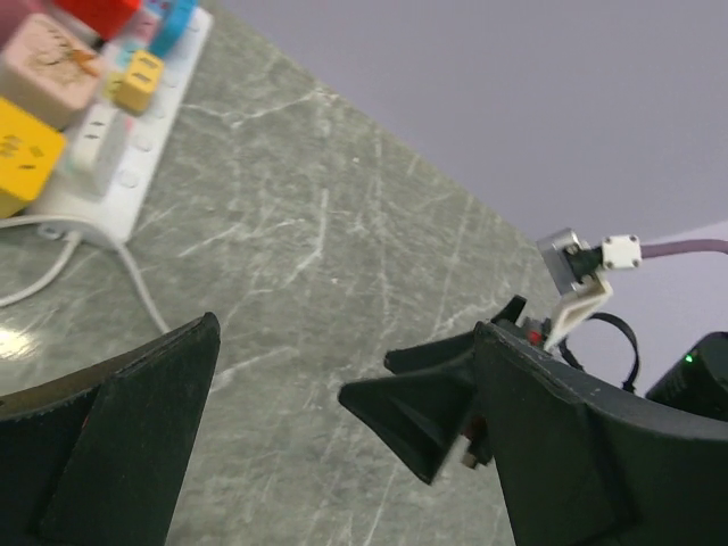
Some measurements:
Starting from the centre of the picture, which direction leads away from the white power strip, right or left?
right
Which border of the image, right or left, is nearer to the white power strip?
left
